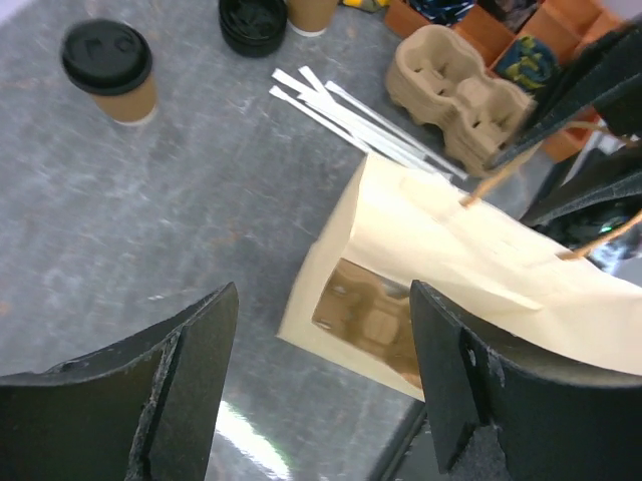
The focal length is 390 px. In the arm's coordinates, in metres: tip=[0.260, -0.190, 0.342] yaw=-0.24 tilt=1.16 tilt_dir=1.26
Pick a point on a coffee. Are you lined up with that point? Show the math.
Coffee: at (107, 60)
Going straight down, the gripper lands at: (278, 333)
Error right in the picture: about -0.190 m
Error up in the picture: about 0.267 m
Picture right, in the arm's axes = (cos(yaw), sin(yaw)) = (cos(-0.24), sin(-0.24)) = (0.971, -0.238)
Picture up, in the arm's axes = (-sin(yaw), cos(yaw)) = (0.238, 0.971)
Move = error right * picture right + error up * picture up = -0.190 * (0.971, -0.238) + 0.267 * (0.238, 0.971) = (-0.121, 0.304) m
New position = tip + move = (0.260, -0.190) + (-0.121, 0.304) = (0.139, 0.114) m
Length of the move = sqrt((-0.121)^2 + 0.304^2) = 0.327 m
Lined up (within 0.02 m)? 0.327 >= 0.02, so no
